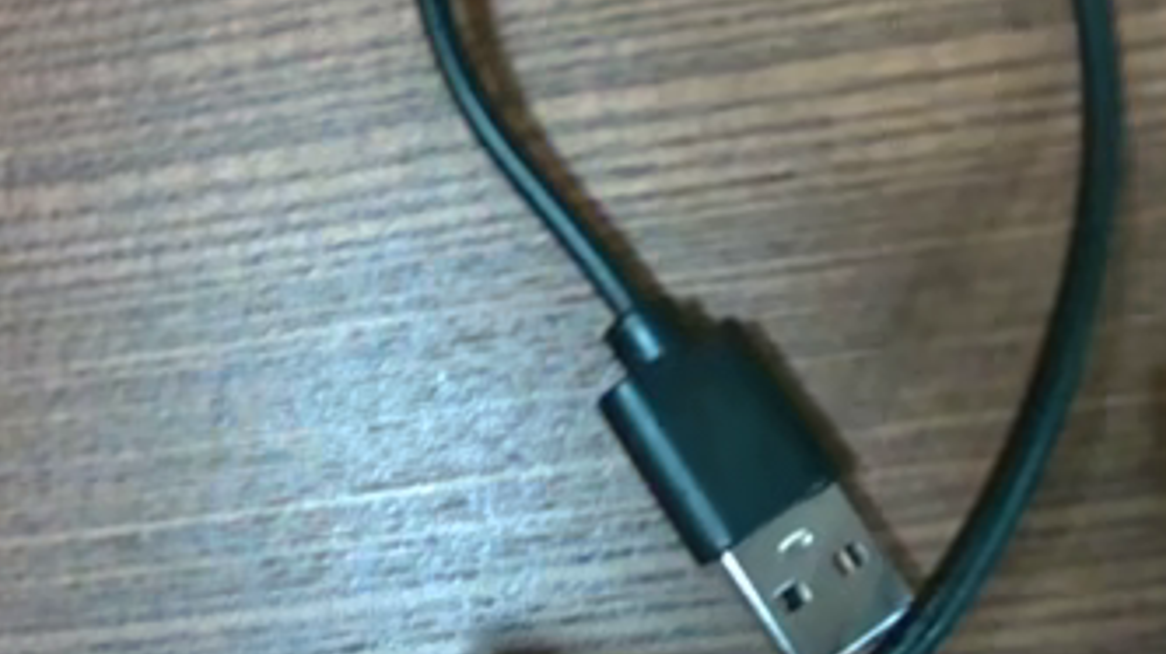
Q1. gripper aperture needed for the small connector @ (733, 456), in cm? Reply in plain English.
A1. For the small connector @ (733, 456), the width is 1.5 cm.

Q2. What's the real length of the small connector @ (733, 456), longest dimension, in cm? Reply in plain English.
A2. Tip to tip, the small connector @ (733, 456) measures about 3.5 cm.

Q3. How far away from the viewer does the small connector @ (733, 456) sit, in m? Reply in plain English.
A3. The small connector @ (733, 456) appears at a camera distance of 0.097 m.

